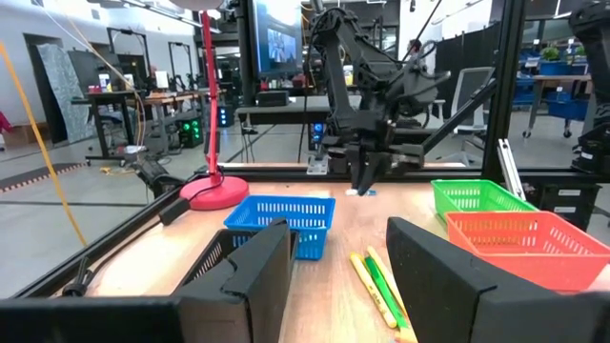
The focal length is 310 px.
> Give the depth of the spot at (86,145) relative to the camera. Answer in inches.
182.9
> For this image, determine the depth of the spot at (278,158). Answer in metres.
3.168
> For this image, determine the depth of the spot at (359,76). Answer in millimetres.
596
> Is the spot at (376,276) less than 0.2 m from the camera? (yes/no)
no
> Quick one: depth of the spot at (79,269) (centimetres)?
38.7
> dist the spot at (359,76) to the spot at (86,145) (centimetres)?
533.6
